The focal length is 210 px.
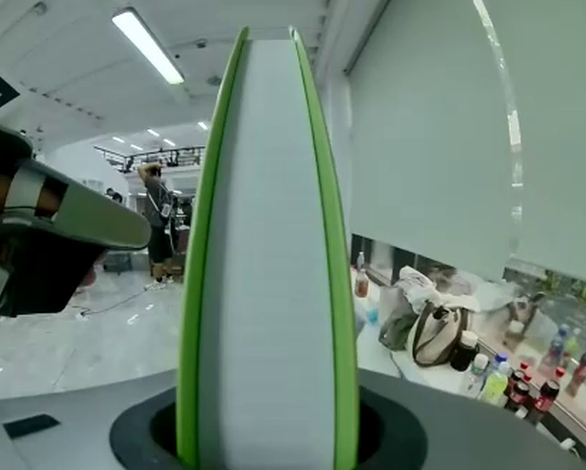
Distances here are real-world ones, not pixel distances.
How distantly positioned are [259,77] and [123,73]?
3439 mm

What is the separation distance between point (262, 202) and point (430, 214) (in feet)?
4.12

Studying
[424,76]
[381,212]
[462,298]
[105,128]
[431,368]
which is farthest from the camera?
[105,128]

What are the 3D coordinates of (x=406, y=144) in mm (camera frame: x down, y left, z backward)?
(-576, -721, -1271)

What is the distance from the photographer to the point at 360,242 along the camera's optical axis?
2.31 m

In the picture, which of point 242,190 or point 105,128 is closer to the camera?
point 242,190

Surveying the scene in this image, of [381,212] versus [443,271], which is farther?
[381,212]

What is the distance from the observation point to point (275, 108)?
81 millimetres

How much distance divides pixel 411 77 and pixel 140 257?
429.6 cm

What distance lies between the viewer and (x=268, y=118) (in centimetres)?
7.7

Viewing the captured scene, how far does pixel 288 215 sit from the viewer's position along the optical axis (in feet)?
0.20

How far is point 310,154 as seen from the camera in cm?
7.1

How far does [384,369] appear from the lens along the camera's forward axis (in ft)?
2.79

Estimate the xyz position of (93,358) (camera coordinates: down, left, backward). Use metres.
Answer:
(0.899, 1.468, -1.052)

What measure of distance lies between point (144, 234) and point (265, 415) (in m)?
0.16

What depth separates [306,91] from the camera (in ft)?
0.29

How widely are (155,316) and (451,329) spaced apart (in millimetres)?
2279

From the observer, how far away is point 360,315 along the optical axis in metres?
1.23

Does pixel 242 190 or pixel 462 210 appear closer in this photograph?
pixel 242 190

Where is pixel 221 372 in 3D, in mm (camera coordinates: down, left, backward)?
(36, 19, -49)

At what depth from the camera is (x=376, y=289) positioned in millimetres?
1652

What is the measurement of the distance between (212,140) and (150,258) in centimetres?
319.1

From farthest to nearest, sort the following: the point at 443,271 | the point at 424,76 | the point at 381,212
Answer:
the point at 381,212 > the point at 443,271 > the point at 424,76
